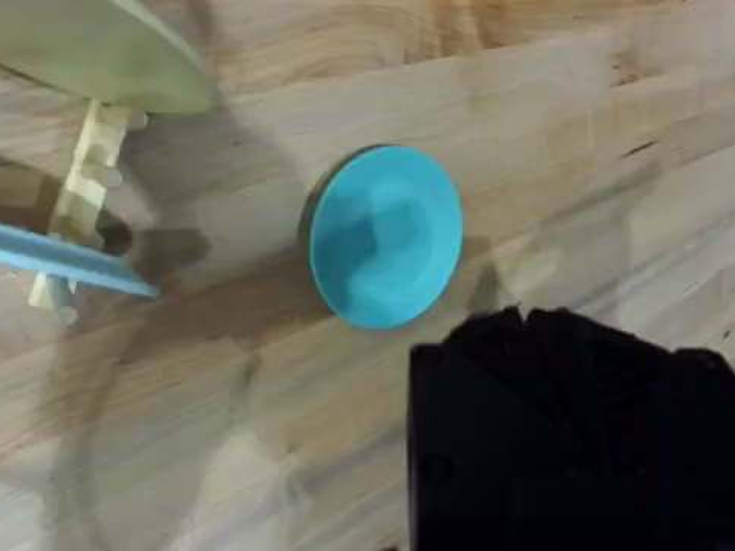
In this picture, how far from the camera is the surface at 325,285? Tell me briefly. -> Roughly 32.9 cm from the viewpoint.
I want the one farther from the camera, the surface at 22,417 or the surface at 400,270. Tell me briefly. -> the surface at 400,270
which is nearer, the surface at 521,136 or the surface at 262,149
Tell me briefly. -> The surface at 262,149, by the look of it.
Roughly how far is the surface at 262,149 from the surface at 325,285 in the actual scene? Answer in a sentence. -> My estimate is 8.4 cm.
